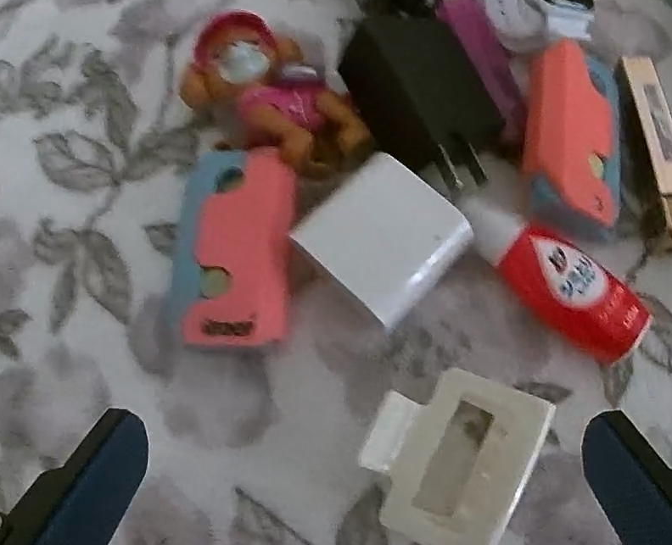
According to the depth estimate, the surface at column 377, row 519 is 15.7 centimeters from the camera.
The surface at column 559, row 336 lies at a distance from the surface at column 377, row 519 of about 8.7 centimeters.
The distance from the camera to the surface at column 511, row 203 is 18.3 centimeters.
